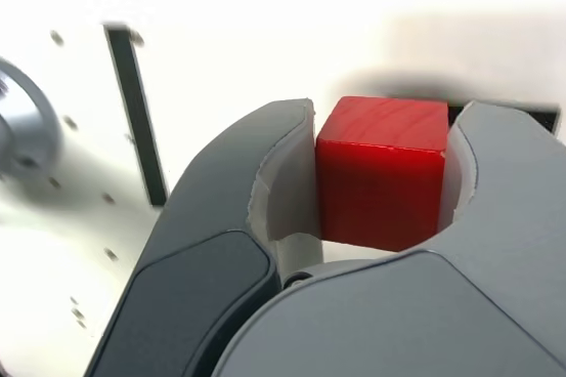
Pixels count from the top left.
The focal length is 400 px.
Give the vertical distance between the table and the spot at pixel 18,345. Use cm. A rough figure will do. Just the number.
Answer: 0
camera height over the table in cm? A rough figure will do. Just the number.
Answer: 24
